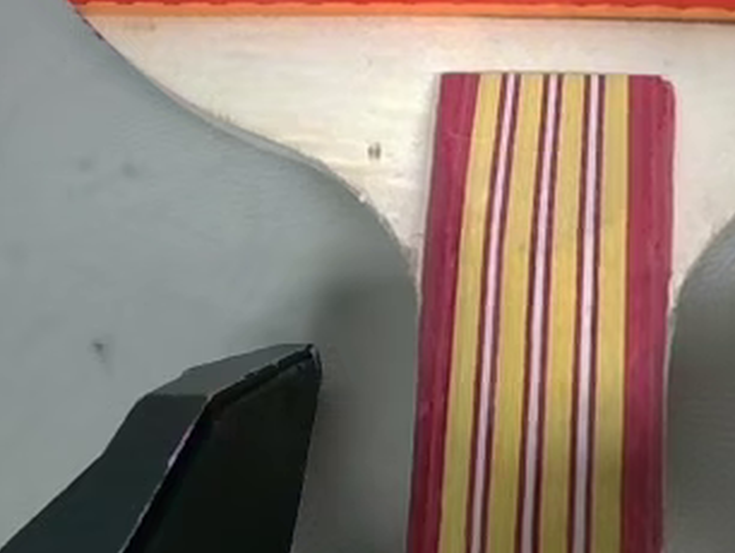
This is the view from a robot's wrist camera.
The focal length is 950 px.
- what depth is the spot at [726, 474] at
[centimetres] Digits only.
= 9.7
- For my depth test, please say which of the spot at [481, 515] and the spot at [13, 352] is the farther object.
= spot at [13, 352]
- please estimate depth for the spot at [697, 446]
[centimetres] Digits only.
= 9.8
